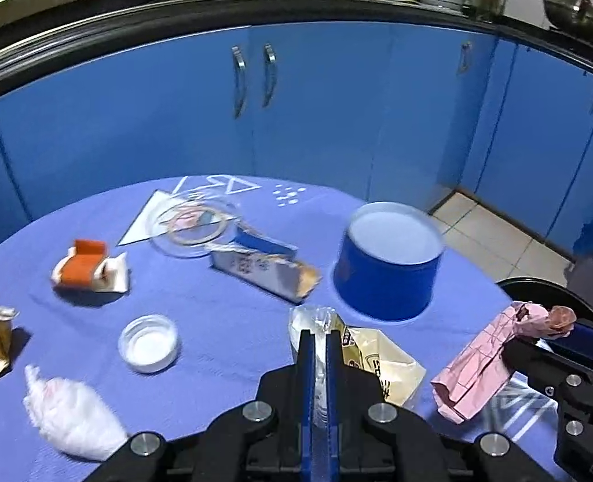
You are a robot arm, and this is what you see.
Say the depth of pixel column 506, row 109. Reply in plain English.

I'd estimate 1144 millimetres.

What distance is pixel column 160, row 325 from the camera at? Reply in plain English.

223 millimetres or so.

Estimate the true distance between pixel column 328, row 101 and pixel column 239, row 247. Reply in plain English.

About 499 millimetres.

In terms of depth, which comes first from the camera: pixel column 328, row 101 or pixel column 239, row 247? Reply in plain English.

It looks like pixel column 239, row 247 is nearer.

how much farther is pixel column 104, row 340 compared to pixel column 266, row 475
Reply in plain English.

Depth difference is 160 millimetres.

How far is pixel column 473, row 170 from me, looking through this camera? Reply in plain English.

About 1385 millimetres.

